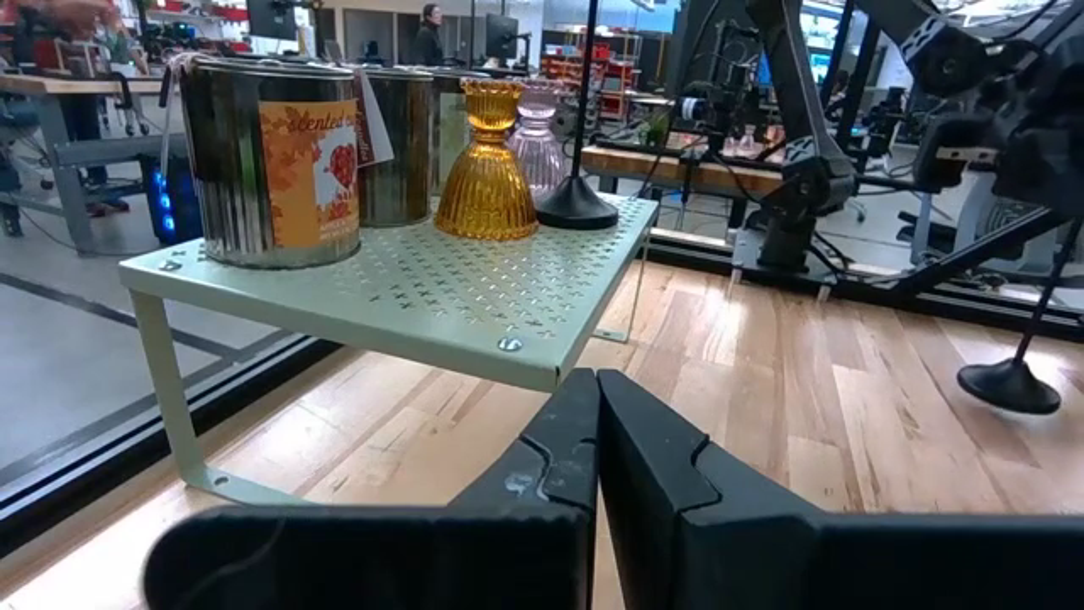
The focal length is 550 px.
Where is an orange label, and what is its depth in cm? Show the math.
Position in the image: (307, 127)
Edges: (308, 103), (311, 247)
Apparent size = √((311 − 308)² + (247 − 103)²) = 144 px
Actual size ≈ 6.6 cm
Depth = focal length × actual size / apparent size = 550 × 6.6 / 144 = 25.2 cm
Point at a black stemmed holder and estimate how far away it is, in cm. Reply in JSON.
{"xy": [1003, 383], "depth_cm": 48.2}
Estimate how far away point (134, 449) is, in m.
0.324
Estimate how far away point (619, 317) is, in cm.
56.6
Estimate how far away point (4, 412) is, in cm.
149.2
